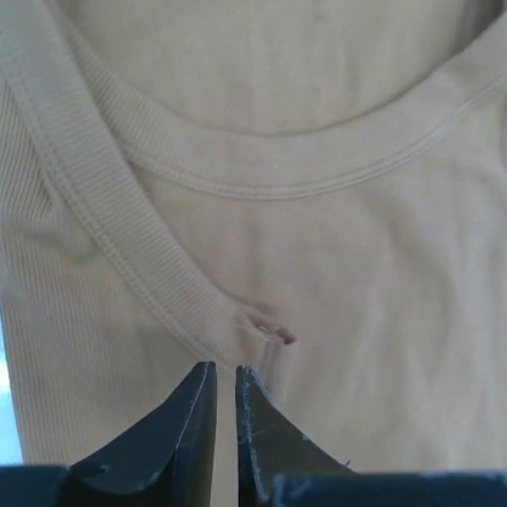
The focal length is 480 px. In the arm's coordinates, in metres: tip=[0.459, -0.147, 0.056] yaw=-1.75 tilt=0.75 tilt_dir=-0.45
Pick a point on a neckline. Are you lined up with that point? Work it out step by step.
Neckline: at (207, 159)
Going straight down, the gripper lands at: (203, 345)
Error right in the image ≈ 0.001 m
Error up in the image ≈ 0.071 m
Image right, in the arm's axes = (cos(yaw), sin(yaw)) = (cos(-1.75), sin(-1.75)) = (-0.178, -0.984)
Image up, in the arm's axes = (-sin(yaw), cos(yaw)) = (0.984, -0.178)
Move = error right * image right + error up * image up = 0.001 * (-0.178, -0.984) + 0.071 * (0.984, -0.178) = (0.070, -0.014) m
Target = tip + move = (0.459, -0.147) + (0.070, -0.014) = (0.529, -0.161) m
Distance to move = sqrt(0.070^2 + (-0.014)^2) = 0.071 m
Lined up (within 0.02 m)? 0.071 >= 0.02, so no
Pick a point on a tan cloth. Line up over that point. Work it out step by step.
Tan cloth: at (288, 188)
Going straight down, the gripper lands at: (203, 345)
Error right in the image ≈ 0.034 m
Error up in the image ≈ 0.061 m
Image right, in the arm's axes = (cos(yaw), sin(yaw)) = (cos(-1.75), sin(-1.75)) = (-0.178, -0.984)
Image up, in the arm's axes = (-sin(yaw), cos(yaw)) = (0.984, -0.178)
Move = error right * image right + error up * image up = 0.034 * (-0.178, -0.984) + 0.061 * (0.984, -0.178) = (0.054, -0.044) m
Target = tip + move = (0.459, -0.147) + (0.054, -0.044) = (0.513, -0.191) m
Distance to move = sqrt(0.054^2 + (-0.044)^2) = 0.070 m
Lined up to begin with (within 0.02 m)? 0.070 >= 0.02, so no
